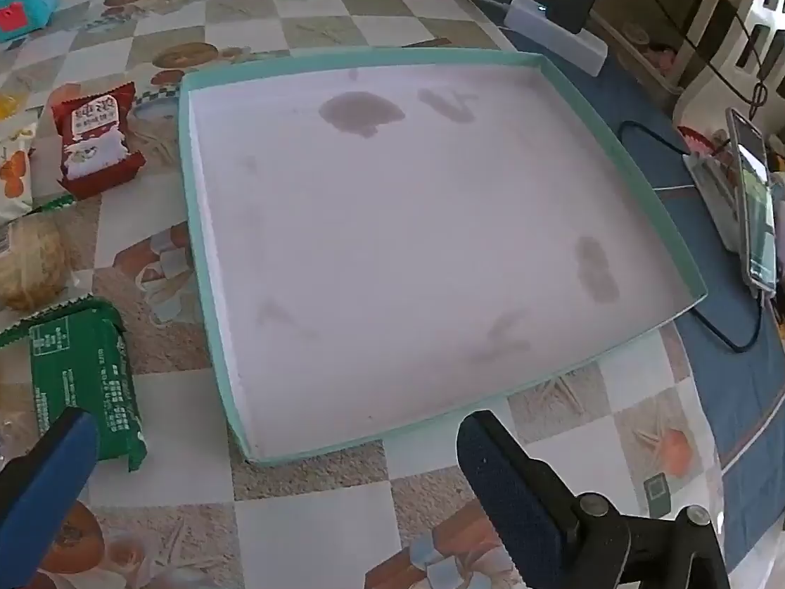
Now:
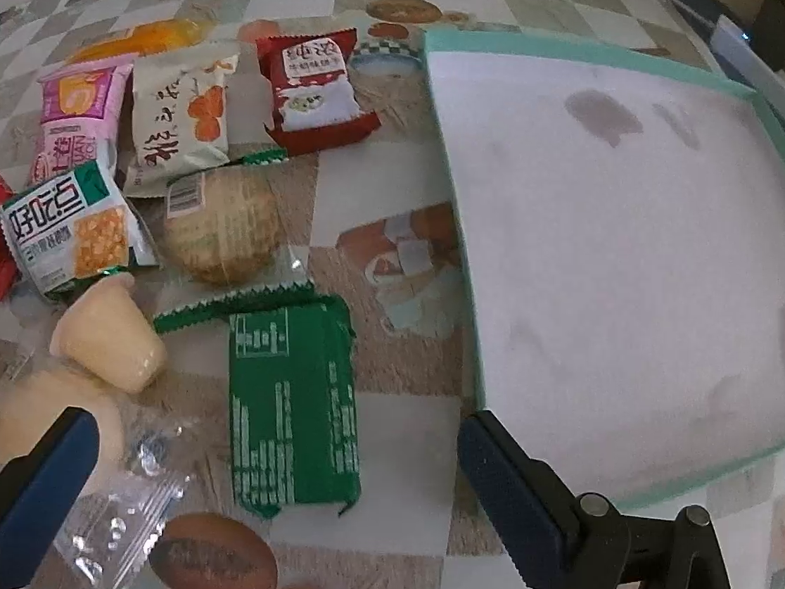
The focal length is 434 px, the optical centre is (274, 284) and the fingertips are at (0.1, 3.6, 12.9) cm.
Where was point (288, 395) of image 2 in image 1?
[72, 379]
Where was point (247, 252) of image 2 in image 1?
[41, 279]
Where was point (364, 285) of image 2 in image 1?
[135, 292]
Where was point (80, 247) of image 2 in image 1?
out of view
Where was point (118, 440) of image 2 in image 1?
out of view
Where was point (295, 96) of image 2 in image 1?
[76, 149]
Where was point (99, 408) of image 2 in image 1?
out of view
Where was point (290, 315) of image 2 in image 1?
[69, 320]
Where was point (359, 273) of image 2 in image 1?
[131, 283]
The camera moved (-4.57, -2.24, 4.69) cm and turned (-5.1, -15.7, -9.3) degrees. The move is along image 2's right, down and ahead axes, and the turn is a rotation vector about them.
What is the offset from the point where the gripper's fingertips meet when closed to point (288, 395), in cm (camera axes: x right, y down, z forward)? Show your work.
In image 1: (72, 379)
Lens distortion: too large to triangulate
Depth by eye ≈ 13.9 cm
Right of the camera = (x - centre x) · depth / focal length = (288 - 274) · 13.9 / 434 = 0.4 cm
Down from the camera = (y - centre y) · depth / focal length = (395 - 284) · 13.9 / 434 = 3.6 cm
From the fingertips = (right, down, depth) - fingertips = (0.4, 3.6, 13.9) - (0.1, 3.6, 12.9) = (0.3, 0.0, 1.0) cm
If I closed now, would that point be between the fingertips? maybe
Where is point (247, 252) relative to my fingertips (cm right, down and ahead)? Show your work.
In image 1: (41, 279)
Lens distortion: too large to triangulate
Depth by eye ≈ 17.0 cm
Right of the camera = (x - centre x) · depth / focal length = (247 - 274) · 17.0 / 434 = -1.1 cm
Down from the camera = (y - centre y) · depth / focal length = (252 - 284) · 17.0 / 434 = -1.3 cm
From the fingertips = (right, down, depth) - fingertips = (-1.1, -1.3, 17.0) - (0.1, 3.6, 12.9) = (-1.2, -4.9, 4.1) cm
If I closed now, would that point be between the fingertips? no
